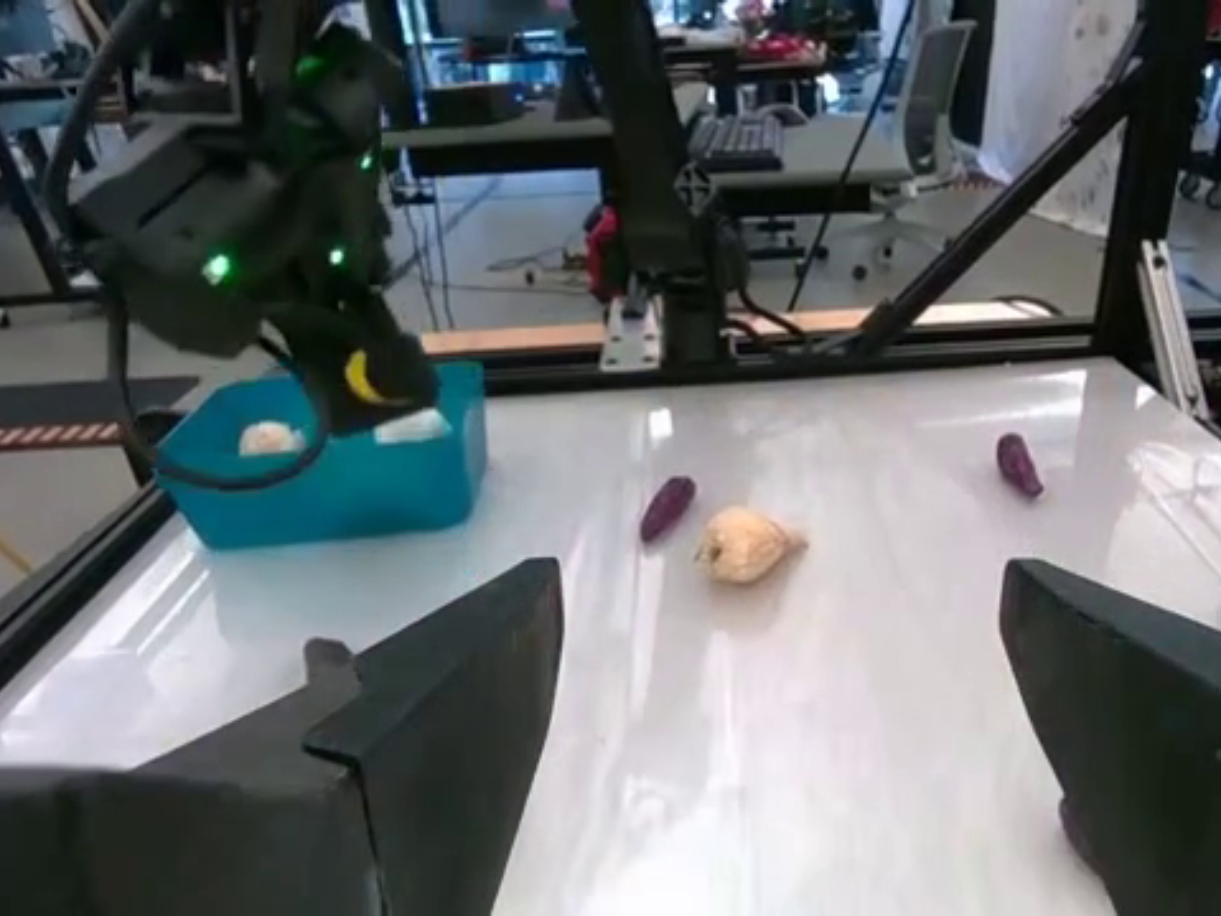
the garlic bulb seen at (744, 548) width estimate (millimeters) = 43
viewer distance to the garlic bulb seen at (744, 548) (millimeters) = 443
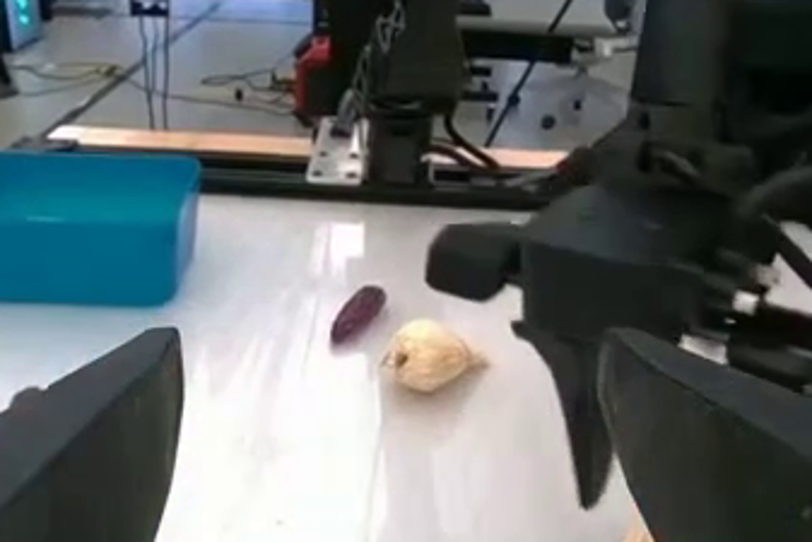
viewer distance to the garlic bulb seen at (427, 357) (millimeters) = 440
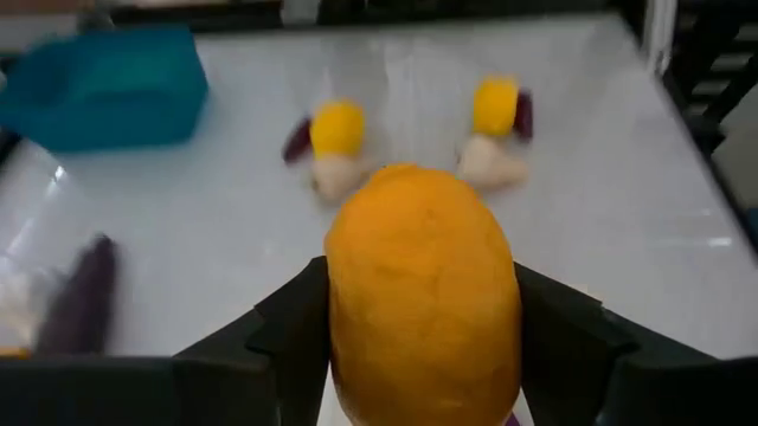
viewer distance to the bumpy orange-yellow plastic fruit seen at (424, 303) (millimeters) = 79
